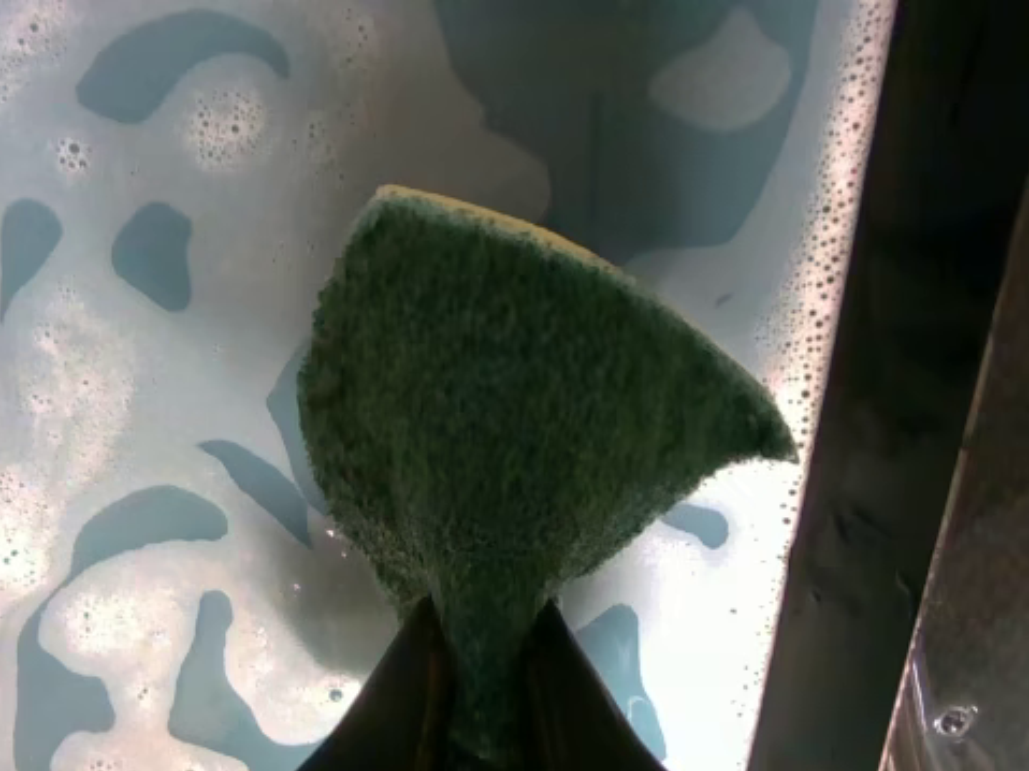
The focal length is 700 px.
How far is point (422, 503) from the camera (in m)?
0.08
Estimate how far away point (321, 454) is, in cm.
9.5
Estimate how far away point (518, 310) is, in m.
0.08
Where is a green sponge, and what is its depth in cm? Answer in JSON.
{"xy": [525, 406], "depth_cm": 8.2}
